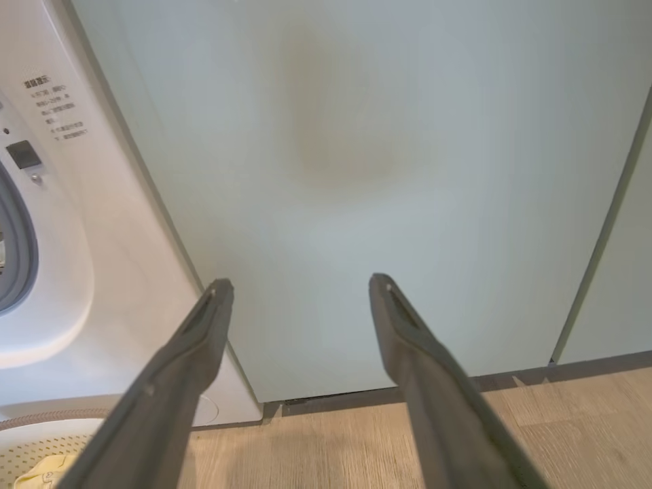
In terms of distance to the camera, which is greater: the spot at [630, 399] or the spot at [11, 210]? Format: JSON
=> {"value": "spot at [630, 399]"}
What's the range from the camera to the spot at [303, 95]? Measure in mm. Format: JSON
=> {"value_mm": 246}
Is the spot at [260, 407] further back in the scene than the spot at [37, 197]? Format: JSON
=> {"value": true}
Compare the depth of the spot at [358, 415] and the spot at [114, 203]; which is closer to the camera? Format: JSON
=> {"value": "spot at [114, 203]"}
